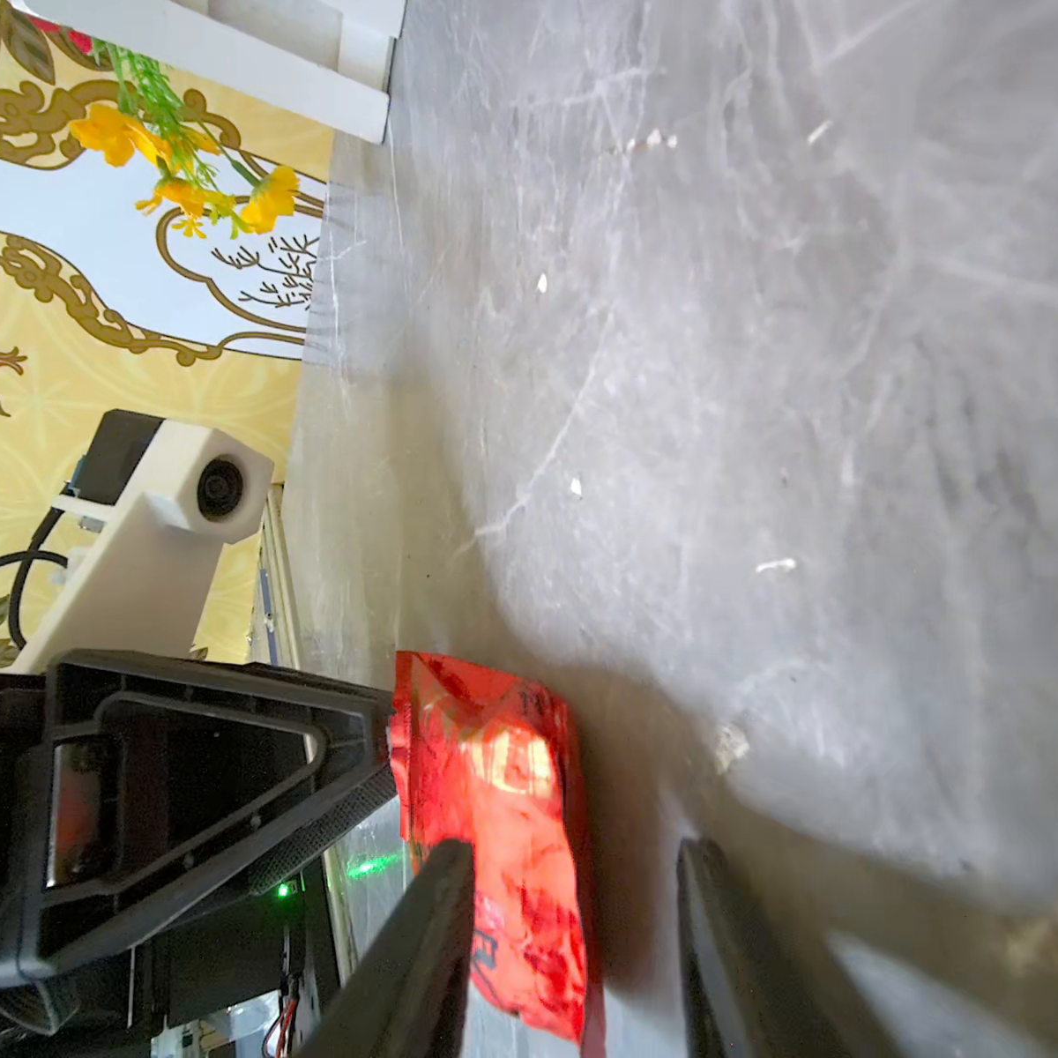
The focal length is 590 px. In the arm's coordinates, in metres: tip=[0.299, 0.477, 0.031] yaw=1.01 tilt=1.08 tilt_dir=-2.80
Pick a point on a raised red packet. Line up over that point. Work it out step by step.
Raised red packet: pixel (488, 761)
Going straight down, the gripper lands at: (673, 840)
Gap right in the picture ≈ -0.027 m
Gap up in the picture ≈ 0.011 m
Picture right, in the arm's axes = (cos(yaw), sin(yaw)) = (cos(1.01), sin(1.01)) = (0.532, 0.847)
Picture up, in the arm's axes = (-sin(yaw), cos(yaw)) = (-0.847, 0.532)
Move = gap right · picture right + gap up · picture up = -0.027 · (0.532, 0.847) + 0.011 · (-0.847, 0.532) = (-0.024, -0.017) m
New position = tip + move = (0.299, 0.477) + (-0.024, -0.017) = (0.275, 0.460) m
Distance to move = √((-0.024)² + (-0.017)²) = 0.029 m
Lined up before the move (within 0.02 m)? 0.029 ≥ 0.02, so no
